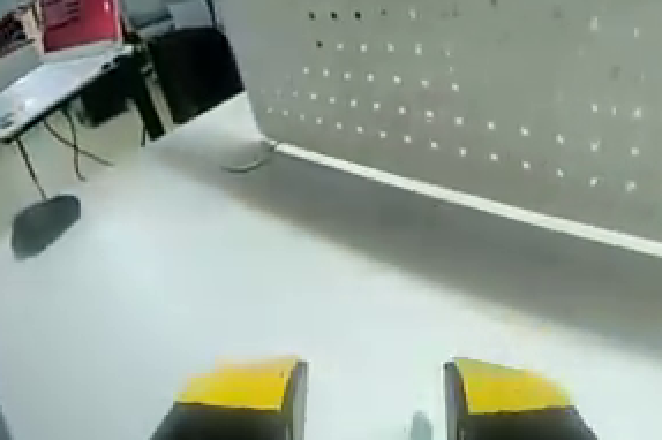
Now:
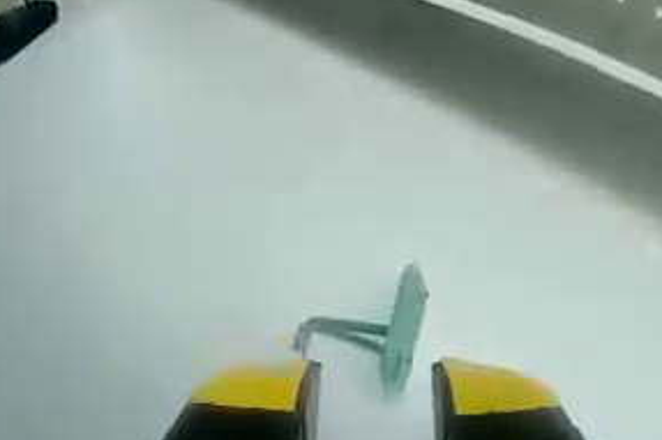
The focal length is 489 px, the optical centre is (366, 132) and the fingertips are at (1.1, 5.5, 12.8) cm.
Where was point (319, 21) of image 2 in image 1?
[318, 218]
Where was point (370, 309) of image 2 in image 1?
out of view
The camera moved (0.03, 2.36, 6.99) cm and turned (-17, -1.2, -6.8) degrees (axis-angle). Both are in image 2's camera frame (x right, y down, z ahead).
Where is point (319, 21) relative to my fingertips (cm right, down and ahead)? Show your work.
In image 1: (318, 218)
Lens distortion: too large to triangulate
Estimated depth ≈ 33.7 cm
Right of the camera ≈ -3.3 cm
Down from the camera ≈ -7.8 cm
From the fingertips = (right, down, depth) - fingertips = (-3.3, -7.8, 33.7) - (1.1, 5.5, 12.8) = (-4.4, -13.3, 20.9) cm
Would closing now pinch that exact spot? no
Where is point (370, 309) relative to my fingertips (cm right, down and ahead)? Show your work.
In image 1: out of view, so can't triangulate
Estimated depth ≈ 17.3 cm
Right of the camera ≈ 0.1 cm
Down from the camera ≈ 6.6 cm
From the fingertips = (right, down, depth) - fingertips = (0.1, 6.6, 17.3) - (1.1, 5.5, 12.8) = (-1.0, 1.1, 4.5) cm
Would closing now pinch that exact spot? no
